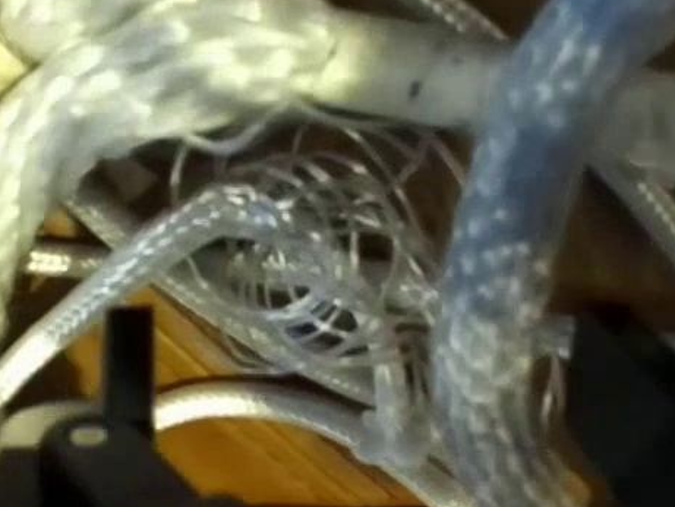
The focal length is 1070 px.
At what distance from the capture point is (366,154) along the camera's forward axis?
17.5cm

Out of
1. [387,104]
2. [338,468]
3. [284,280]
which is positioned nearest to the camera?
[387,104]

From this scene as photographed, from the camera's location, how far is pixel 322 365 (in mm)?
192

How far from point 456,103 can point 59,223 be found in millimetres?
75

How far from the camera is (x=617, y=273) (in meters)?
0.18

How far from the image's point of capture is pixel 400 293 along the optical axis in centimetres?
18.3

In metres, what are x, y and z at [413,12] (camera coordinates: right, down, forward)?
(0.011, -0.036, 0.162)

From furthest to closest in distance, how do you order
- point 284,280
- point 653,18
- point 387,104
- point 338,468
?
point 338,468 → point 284,280 → point 387,104 → point 653,18

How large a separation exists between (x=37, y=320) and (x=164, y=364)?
0.085 feet

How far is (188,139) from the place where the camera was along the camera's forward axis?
0.17 metres

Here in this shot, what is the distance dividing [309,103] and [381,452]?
2.69 inches

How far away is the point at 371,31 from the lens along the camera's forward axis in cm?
15.8

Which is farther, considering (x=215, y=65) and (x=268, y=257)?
(x=268, y=257)

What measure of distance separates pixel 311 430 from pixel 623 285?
63 millimetres

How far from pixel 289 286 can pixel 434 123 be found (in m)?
0.04

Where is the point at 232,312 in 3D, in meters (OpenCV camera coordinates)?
(-0.019, 0.010, 0.188)

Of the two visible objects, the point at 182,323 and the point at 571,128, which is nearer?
the point at 571,128

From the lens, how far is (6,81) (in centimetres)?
16.6

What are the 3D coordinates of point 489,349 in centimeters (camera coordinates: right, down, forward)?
(2.1, 1.4, 15.9)

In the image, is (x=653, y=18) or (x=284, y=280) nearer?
(x=653, y=18)

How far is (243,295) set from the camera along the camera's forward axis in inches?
7.39

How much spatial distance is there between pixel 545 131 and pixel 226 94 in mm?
45

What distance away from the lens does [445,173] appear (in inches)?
6.92
